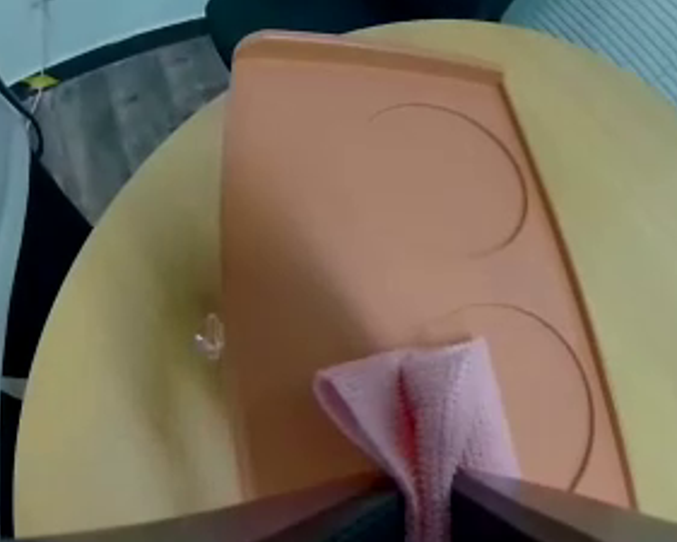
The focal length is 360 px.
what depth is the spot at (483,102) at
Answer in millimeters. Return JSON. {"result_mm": 175}
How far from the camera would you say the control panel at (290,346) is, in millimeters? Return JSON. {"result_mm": null}
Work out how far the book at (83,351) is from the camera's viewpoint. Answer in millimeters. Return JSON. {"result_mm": null}
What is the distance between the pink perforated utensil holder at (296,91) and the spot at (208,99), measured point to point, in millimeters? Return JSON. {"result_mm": null}
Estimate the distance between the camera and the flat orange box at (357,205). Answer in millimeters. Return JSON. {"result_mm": 142}
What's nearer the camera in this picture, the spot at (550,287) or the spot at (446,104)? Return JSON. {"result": "spot at (550,287)"}
